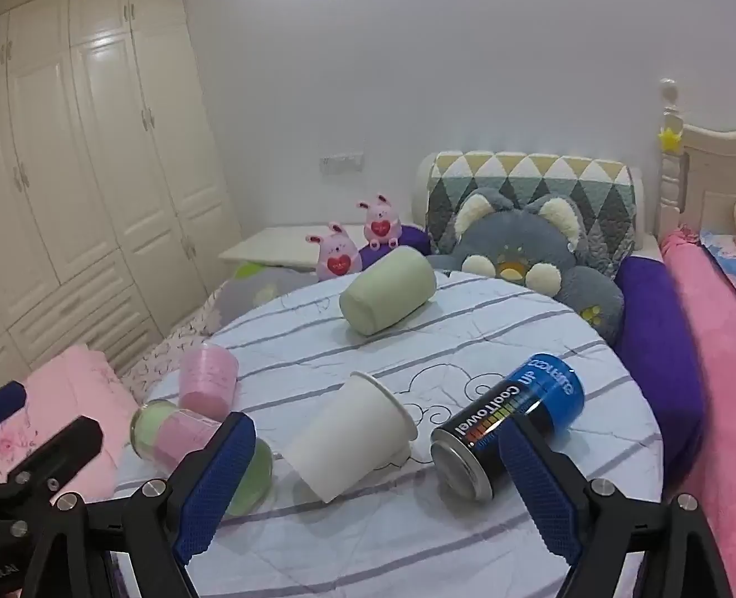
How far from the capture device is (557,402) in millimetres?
206

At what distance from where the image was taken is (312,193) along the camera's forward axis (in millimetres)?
1656

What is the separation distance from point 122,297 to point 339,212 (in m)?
1.265

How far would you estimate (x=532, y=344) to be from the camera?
333 millimetres

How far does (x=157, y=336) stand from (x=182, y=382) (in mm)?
1777

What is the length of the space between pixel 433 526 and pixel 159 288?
199.5 centimetres

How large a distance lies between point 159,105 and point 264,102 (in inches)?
27.11

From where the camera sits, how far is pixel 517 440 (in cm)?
9.6

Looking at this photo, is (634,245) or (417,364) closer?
(417,364)

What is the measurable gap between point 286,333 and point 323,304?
0.243 ft

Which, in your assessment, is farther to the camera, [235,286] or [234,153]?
[234,153]

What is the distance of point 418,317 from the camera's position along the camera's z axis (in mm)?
422

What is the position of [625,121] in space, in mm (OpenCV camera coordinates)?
(791, -575, 738)

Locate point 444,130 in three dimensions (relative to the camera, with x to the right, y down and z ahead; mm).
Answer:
(274, -624, 1134)

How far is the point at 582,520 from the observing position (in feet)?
0.182

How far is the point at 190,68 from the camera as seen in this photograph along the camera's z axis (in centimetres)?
156.7

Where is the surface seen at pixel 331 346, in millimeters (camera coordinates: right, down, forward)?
(-43, 56, 403)

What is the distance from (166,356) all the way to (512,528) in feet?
4.827

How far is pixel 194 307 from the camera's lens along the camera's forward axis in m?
1.948

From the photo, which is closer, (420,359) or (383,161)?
(420,359)

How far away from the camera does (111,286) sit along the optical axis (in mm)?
1478

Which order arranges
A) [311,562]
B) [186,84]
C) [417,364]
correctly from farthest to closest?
[186,84] → [417,364] → [311,562]

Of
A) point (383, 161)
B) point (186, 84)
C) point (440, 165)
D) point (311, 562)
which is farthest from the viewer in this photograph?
point (186, 84)
